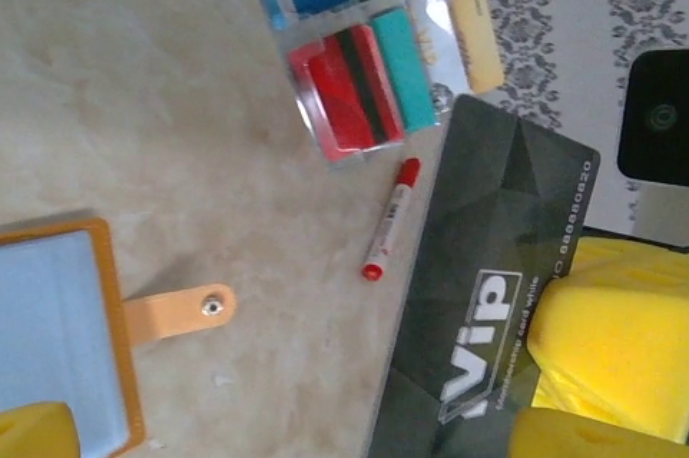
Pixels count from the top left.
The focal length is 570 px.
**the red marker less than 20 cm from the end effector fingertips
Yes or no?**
no

